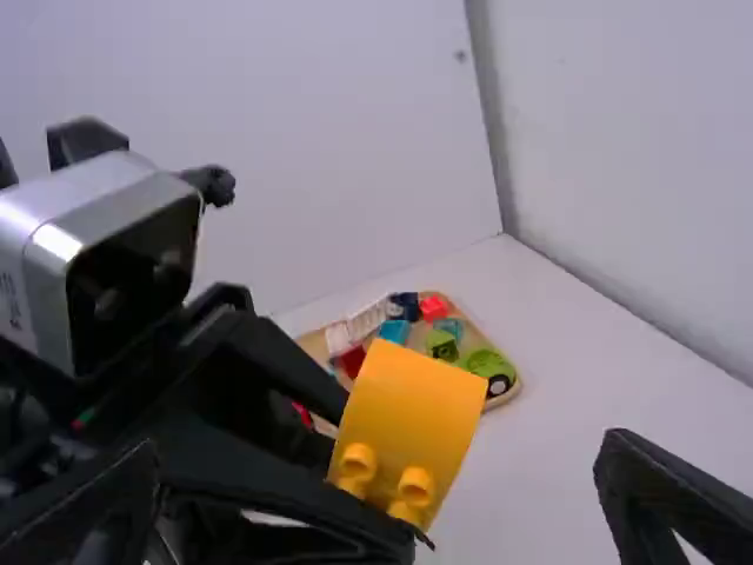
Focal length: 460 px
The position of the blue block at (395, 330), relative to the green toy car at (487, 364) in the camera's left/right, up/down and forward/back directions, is 93 mm to the left, 26 mm up and 117 mm forward.
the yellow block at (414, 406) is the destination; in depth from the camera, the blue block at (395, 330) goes closer
